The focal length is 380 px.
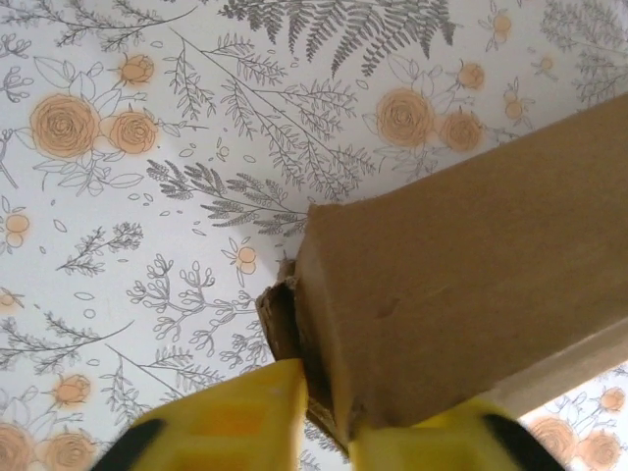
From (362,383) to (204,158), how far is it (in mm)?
205

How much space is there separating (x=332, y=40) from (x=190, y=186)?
134mm

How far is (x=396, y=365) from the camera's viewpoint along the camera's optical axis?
7.4cm

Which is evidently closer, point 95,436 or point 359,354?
point 359,354

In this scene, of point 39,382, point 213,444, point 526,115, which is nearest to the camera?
point 213,444

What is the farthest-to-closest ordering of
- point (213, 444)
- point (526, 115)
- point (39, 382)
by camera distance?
point (526, 115) > point (39, 382) > point (213, 444)

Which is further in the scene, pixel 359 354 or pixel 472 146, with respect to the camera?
pixel 472 146

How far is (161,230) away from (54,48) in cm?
12.8

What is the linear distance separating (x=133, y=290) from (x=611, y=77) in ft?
1.193

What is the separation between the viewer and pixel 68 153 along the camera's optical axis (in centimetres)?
23.3

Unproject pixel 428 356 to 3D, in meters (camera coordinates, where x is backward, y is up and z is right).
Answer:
(-0.075, -0.024, 0.022)

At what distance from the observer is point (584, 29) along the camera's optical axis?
0.896ft

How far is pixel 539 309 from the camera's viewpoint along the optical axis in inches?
3.32

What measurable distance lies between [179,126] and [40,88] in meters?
0.085

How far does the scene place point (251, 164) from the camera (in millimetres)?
246

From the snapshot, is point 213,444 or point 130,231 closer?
point 213,444

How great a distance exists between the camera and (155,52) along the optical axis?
0.239 m

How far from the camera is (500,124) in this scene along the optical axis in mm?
266

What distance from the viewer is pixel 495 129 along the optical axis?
0.870ft

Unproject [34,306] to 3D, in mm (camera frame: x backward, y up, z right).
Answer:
(-231, -43, -173)

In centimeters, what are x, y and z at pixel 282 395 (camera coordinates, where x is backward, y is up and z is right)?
(-7.2, -3.0, -0.7)

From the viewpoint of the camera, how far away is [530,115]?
26.8 centimetres

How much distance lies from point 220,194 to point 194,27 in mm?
108
